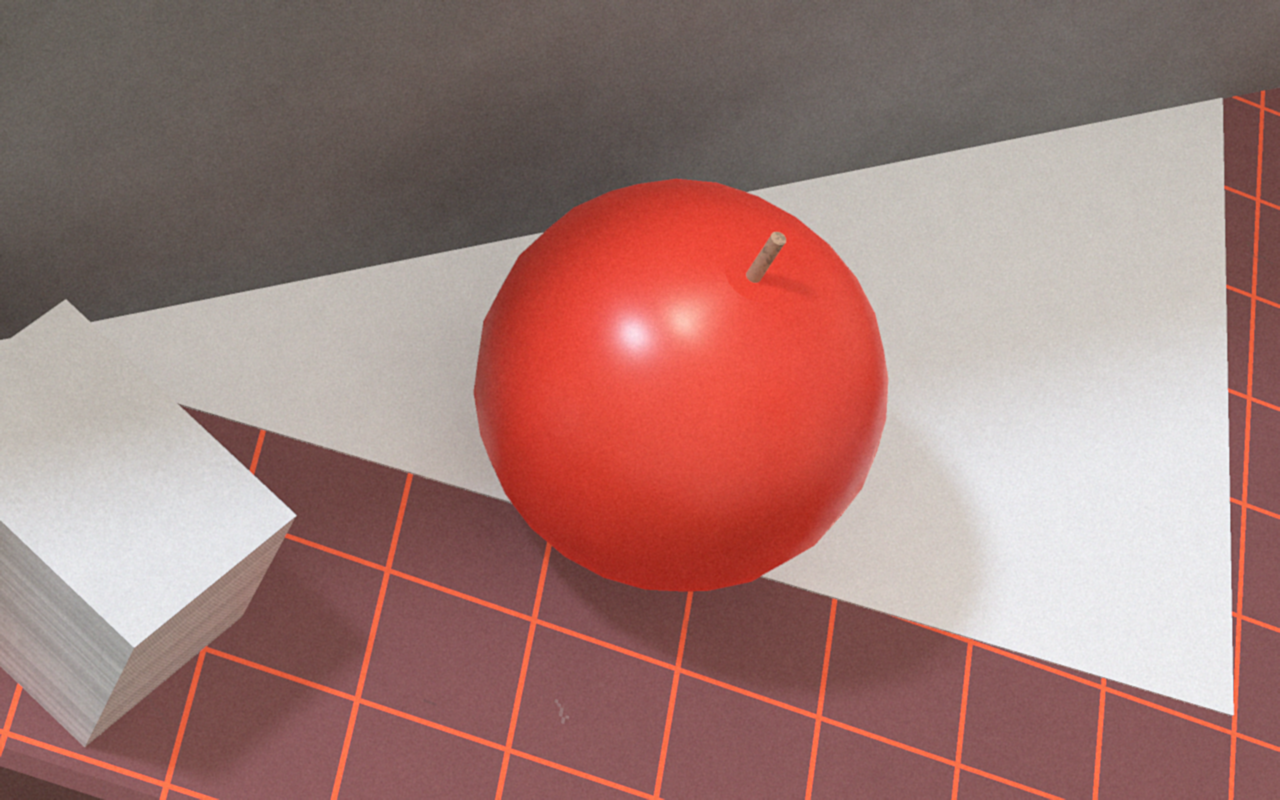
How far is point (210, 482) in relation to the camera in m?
0.521

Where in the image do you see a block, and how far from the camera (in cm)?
(114, 526), 51.1 cm

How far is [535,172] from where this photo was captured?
0.593 m

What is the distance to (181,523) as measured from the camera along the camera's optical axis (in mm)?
515

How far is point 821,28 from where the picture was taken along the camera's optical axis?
0.595 m

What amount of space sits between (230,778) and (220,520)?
0.135 feet

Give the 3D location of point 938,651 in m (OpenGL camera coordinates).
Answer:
(0.051, -0.043, -0.593)

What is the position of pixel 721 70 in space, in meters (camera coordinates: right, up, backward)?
(0.014, 0.056, -0.592)

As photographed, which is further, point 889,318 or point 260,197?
point 889,318

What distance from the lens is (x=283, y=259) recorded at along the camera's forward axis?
57.9 centimetres

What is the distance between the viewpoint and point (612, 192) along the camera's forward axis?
562 millimetres

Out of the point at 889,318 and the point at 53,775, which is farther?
the point at 889,318

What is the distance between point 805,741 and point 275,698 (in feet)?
0.296

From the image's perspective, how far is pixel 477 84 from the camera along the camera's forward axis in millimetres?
558

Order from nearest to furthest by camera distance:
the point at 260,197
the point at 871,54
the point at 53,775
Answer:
the point at 53,775 → the point at 260,197 → the point at 871,54

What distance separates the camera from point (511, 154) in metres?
0.583

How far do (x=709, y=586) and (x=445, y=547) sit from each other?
45 mm
